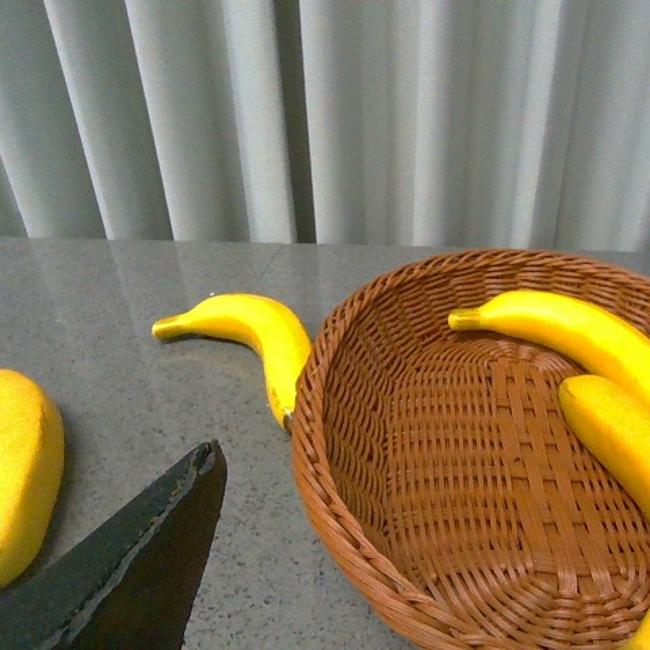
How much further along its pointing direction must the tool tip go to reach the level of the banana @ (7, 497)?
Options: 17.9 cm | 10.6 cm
10.6 cm
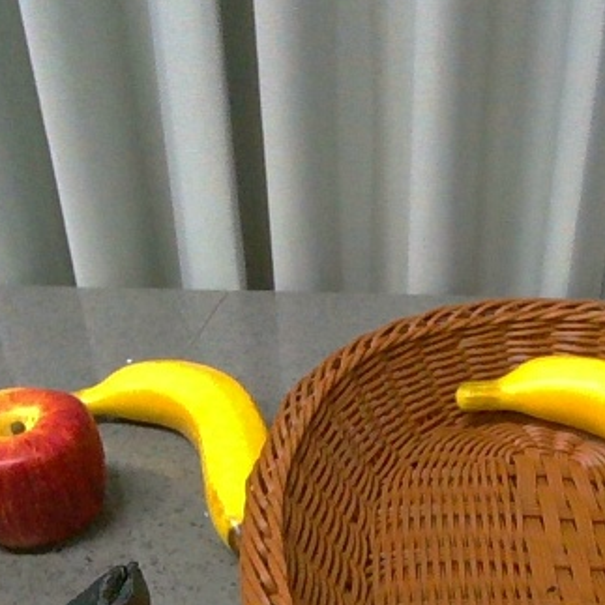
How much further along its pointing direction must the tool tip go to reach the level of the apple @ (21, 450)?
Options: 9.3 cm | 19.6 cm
19.6 cm
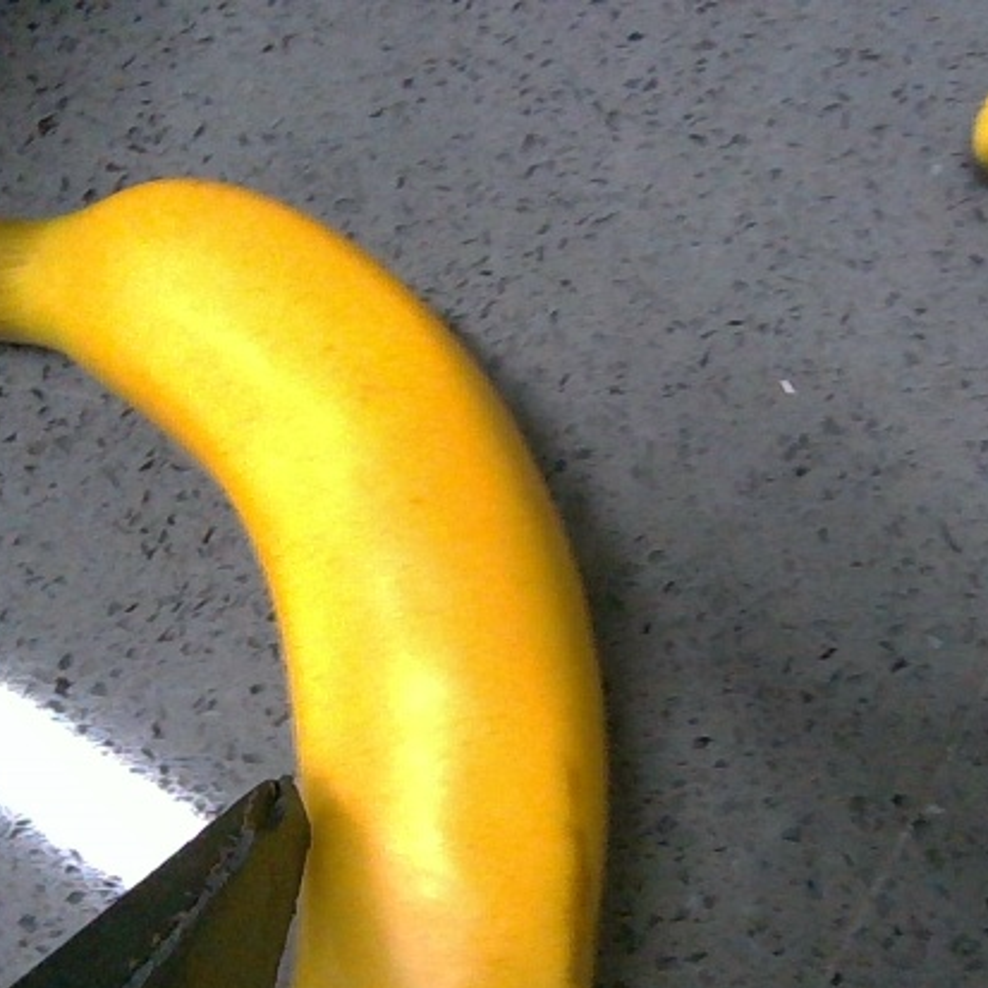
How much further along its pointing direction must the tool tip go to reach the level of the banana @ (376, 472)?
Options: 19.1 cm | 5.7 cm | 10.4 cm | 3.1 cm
3.1 cm
